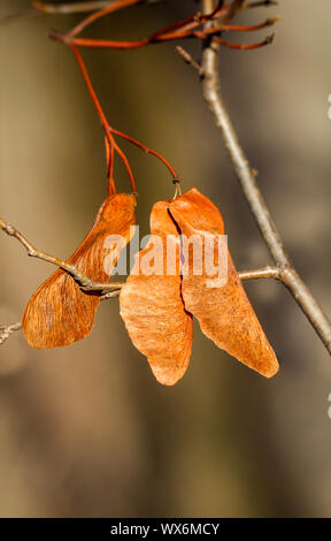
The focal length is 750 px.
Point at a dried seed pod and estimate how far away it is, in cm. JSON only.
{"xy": [222, 299], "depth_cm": 11.5}
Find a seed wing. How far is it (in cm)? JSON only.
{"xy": [62, 290], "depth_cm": 12.0}
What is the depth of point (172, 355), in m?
0.12
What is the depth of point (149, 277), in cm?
11.3
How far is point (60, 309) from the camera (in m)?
0.12
